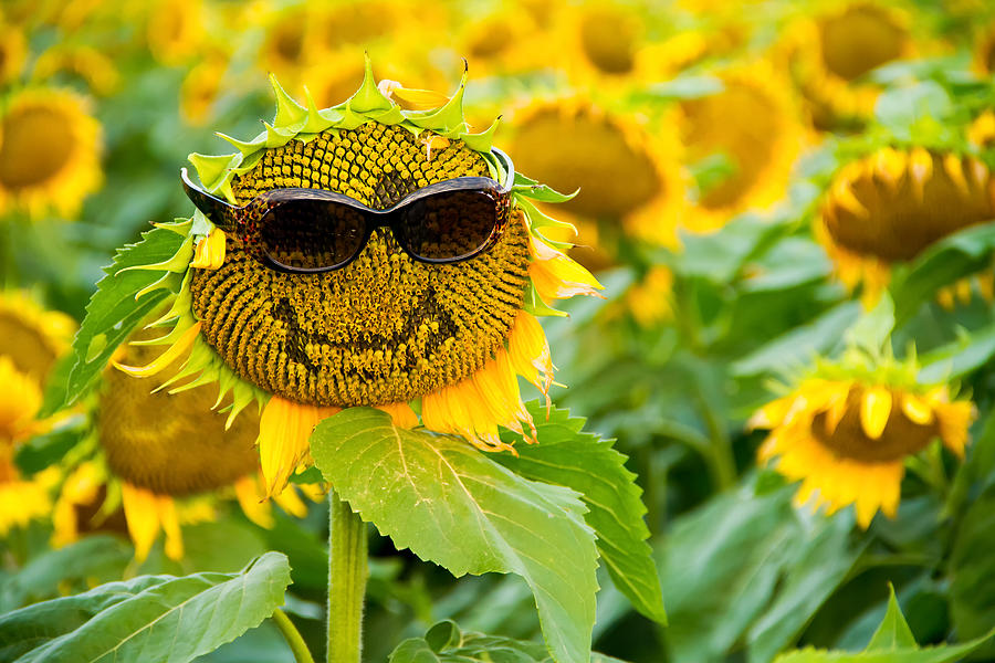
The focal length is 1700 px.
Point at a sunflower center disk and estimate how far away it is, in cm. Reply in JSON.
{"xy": [367, 296], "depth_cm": 78.9}
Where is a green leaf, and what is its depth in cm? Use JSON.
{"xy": [598, 496], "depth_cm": 84.4}
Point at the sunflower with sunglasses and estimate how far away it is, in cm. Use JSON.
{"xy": [367, 275], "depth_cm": 78.8}
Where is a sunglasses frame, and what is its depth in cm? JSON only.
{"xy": [373, 218], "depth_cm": 77.0}
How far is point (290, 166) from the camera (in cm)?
77.0
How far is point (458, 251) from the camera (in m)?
0.78
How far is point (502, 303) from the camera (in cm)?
79.6
